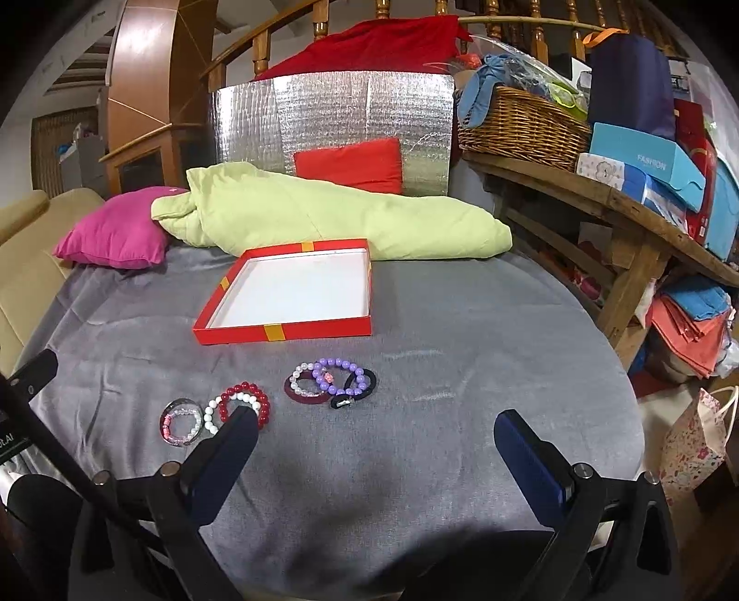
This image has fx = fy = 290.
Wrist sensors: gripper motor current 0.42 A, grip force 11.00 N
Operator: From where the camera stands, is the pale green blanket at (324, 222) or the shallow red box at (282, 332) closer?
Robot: the shallow red box
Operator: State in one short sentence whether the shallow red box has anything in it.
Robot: The shallow red box is open and empty.
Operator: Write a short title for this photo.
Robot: Bracelets and an open tray
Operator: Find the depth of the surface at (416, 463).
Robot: approx. 24.1 cm
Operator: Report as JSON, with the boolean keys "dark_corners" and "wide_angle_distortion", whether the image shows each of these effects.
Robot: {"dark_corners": true, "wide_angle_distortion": true}
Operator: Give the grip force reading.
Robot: 11.00 N
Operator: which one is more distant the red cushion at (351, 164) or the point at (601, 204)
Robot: the red cushion
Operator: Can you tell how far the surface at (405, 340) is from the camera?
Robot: approx. 37.2 cm
